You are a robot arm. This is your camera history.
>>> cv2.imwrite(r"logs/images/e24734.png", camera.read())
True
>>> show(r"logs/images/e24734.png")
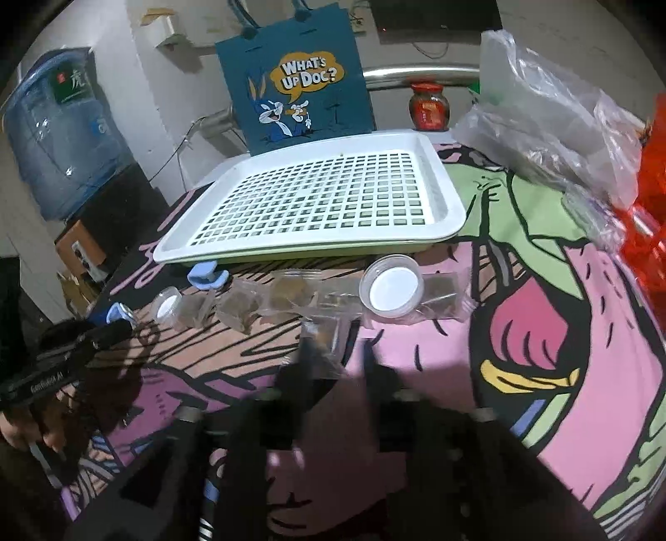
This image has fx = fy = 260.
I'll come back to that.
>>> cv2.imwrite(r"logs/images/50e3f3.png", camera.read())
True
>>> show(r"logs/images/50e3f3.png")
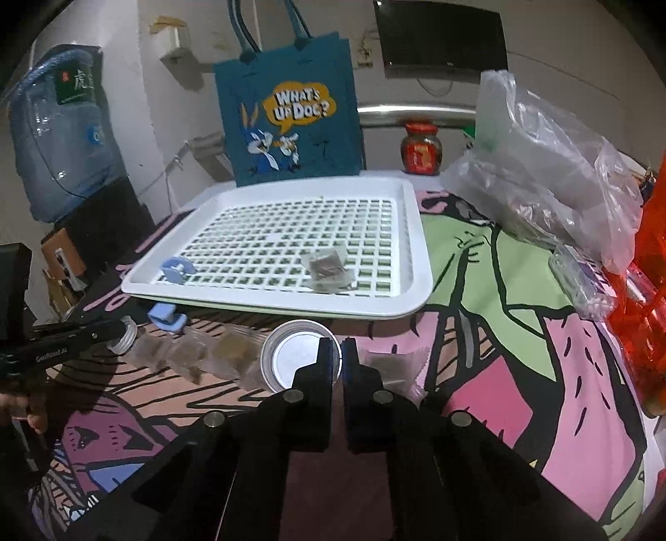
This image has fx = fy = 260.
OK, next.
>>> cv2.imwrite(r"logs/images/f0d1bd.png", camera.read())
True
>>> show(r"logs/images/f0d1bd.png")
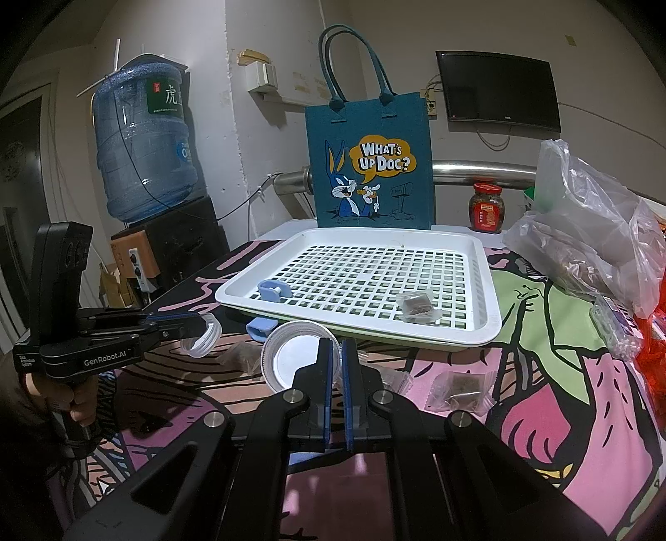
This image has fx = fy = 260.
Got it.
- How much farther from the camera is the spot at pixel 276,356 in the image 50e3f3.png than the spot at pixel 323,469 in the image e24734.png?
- 1.2 inches
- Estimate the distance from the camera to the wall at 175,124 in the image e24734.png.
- 17.1 inches
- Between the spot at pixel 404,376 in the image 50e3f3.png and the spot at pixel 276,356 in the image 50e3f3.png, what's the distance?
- 2.9 inches
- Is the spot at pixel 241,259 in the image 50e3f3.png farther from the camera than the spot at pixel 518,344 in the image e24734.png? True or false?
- true
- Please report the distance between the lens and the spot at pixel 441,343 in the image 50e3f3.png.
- 6.5 inches
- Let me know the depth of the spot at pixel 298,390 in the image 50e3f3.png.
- 3.2 inches
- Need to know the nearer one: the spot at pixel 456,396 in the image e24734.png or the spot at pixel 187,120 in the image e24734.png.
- the spot at pixel 456,396 in the image e24734.png
